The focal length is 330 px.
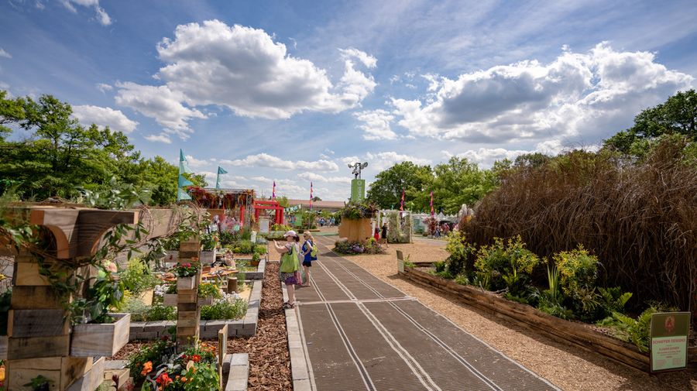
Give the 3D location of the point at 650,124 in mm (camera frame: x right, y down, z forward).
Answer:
(25864, -6109, 28625)

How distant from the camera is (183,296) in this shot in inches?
158

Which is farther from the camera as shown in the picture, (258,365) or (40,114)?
(40,114)

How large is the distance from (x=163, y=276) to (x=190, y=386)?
633 cm

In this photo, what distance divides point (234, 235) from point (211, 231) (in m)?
11.1

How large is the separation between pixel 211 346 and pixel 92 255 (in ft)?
11.8

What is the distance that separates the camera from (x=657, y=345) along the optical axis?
14.5 ft

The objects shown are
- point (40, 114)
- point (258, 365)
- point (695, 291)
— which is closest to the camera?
point (258, 365)

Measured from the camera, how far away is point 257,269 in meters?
10.5

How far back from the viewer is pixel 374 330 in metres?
6.04

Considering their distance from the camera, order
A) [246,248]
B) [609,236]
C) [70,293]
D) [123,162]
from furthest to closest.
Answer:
[123,162]
[246,248]
[609,236]
[70,293]

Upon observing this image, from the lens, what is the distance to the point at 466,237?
34.5ft

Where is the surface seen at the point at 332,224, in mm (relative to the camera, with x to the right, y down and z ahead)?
(-2578, 4779, 54219)

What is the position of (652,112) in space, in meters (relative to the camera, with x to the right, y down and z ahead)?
(27.12, -7.39, 29.78)

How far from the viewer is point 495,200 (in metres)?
9.92

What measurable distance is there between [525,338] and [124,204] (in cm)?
640

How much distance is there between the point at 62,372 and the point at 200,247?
2.66 m

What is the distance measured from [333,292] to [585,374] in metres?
5.65

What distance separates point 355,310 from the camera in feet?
23.9

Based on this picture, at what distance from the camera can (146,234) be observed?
7.82ft

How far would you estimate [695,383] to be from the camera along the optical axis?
14.5 ft

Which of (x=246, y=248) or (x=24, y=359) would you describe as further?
(x=246, y=248)

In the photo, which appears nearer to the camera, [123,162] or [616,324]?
[616,324]
